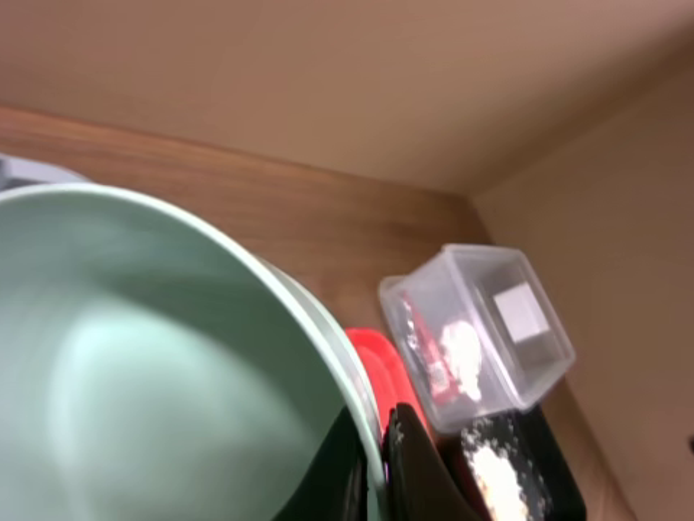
deeper object, pixel x=467, y=268 vs pixel x=558, y=165 - Pixel x=558, y=165.
true distance pixel x=262, y=479 to pixel x=558, y=165 - 0.932 m.
farthest of pixel x=425, y=54 and pixel x=28, y=164 - Pixel x=425, y=54.
pixel x=301, y=475 to pixel x=467, y=268 dist - 0.540 m.
closer one (pixel x=658, y=378, pixel x=262, y=479) - Pixel x=262, y=479.
depth to pixel x=301, y=475 - 0.120 m.
